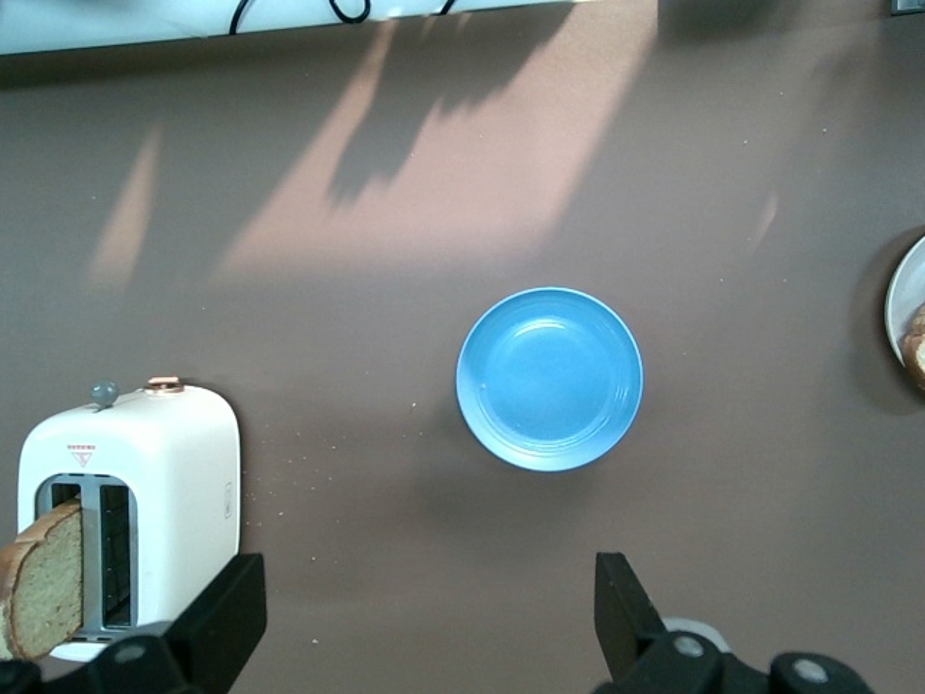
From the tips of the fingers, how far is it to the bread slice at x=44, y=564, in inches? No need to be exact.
~17 inches

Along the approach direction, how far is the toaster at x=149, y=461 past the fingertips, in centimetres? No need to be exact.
~30 centimetres

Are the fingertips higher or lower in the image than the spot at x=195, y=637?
higher

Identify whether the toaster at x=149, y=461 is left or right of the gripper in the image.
left

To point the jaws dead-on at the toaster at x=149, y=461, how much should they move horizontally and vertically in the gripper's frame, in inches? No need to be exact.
10 inches left, 2 inches down

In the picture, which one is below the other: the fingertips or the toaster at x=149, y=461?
the fingertips

